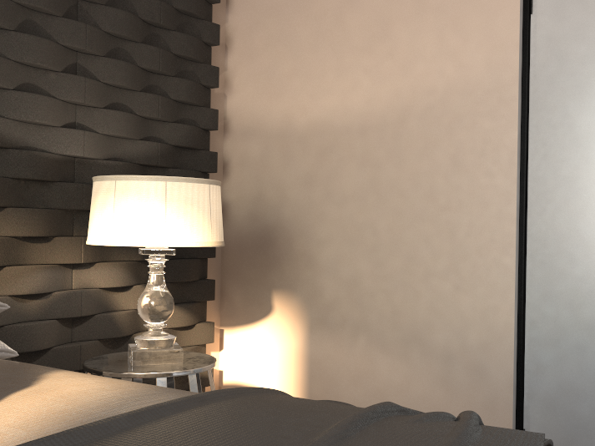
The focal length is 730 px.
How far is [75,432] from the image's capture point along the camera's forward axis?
3.49 feet

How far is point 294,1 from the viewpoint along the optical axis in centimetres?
346

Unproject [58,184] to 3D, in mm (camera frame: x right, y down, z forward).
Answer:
(-861, -137, 2735)

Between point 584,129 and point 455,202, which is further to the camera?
point 455,202

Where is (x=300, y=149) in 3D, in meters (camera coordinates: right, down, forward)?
(0.01, -0.34, 3.43)

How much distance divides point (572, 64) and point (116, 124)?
5.93 feet

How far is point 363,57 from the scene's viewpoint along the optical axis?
3259 mm

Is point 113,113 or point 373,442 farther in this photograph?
point 113,113

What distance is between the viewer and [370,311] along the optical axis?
3.22 meters

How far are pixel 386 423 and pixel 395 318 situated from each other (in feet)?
6.40

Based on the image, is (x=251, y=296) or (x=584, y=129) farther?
(x=251, y=296)

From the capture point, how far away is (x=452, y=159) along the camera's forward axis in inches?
119

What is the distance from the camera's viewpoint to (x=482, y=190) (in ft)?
9.68

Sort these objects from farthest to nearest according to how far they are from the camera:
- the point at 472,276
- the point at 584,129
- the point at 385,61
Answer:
the point at 385,61, the point at 472,276, the point at 584,129

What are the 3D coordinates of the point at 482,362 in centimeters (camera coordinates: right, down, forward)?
(75, 57, 294)

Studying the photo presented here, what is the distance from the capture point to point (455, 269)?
9.87 ft

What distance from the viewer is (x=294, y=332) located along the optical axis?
135 inches

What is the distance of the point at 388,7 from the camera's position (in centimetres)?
319

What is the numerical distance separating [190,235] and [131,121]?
807 mm

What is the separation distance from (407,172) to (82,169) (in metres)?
1.32

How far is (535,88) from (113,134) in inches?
66.4

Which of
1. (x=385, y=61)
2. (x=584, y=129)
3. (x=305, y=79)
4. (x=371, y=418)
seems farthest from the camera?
(x=305, y=79)

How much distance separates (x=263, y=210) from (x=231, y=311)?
523 mm
